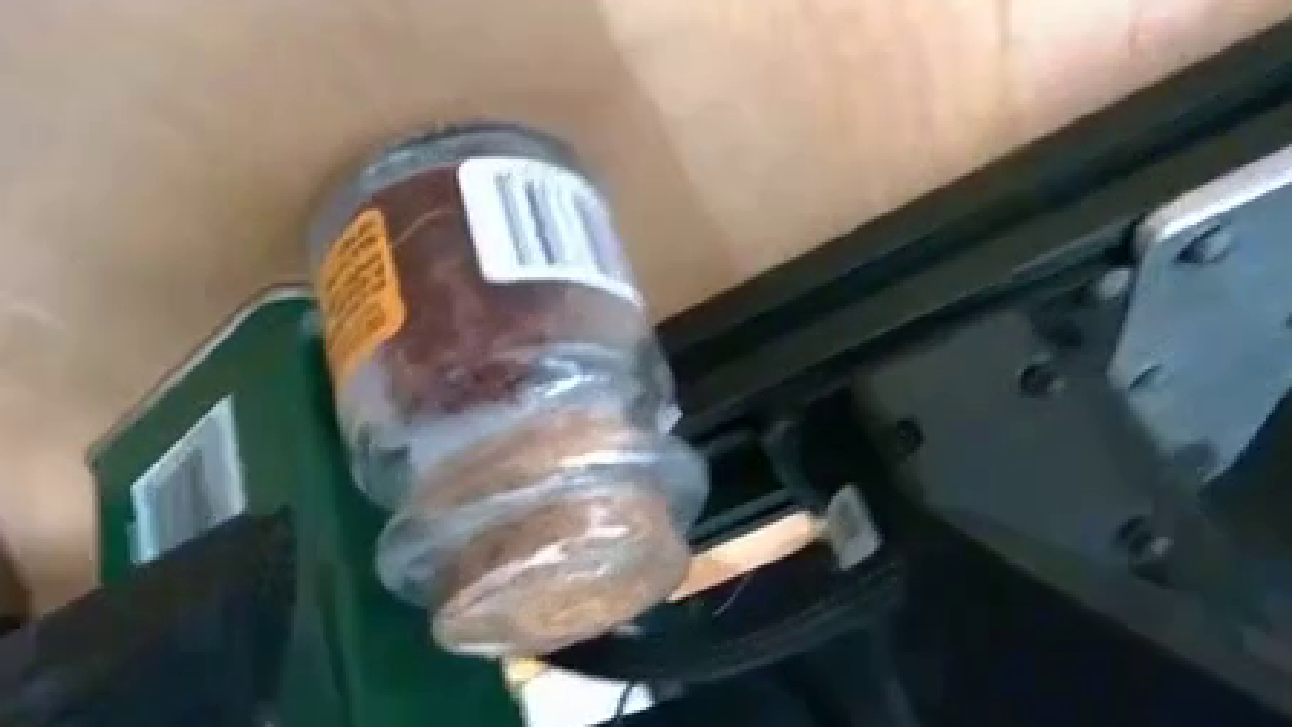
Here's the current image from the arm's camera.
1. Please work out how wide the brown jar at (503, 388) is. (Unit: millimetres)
Somewhere near 39 mm.
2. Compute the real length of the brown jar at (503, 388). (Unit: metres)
Estimated 0.066 m.
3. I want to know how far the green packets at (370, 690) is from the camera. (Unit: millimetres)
That's 110 mm.
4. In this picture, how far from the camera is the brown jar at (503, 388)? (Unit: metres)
Estimated at 0.103 m.
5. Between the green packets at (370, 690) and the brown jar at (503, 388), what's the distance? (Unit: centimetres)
I get 4.0 cm.
